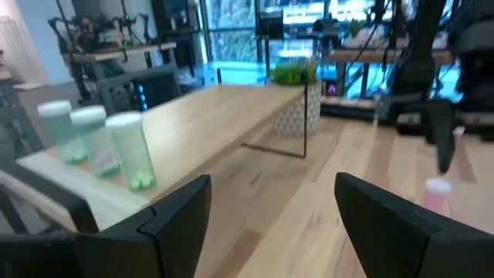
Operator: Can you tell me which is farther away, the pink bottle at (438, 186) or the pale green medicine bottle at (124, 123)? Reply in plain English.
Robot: The pink bottle, it's more distant.
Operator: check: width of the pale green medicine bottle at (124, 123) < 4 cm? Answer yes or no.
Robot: yes
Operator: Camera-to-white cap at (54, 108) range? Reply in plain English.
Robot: It's roughly 24.0 cm from the lens.
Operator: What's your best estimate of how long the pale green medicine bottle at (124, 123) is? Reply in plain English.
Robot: Around 6.7 cm, longest side.
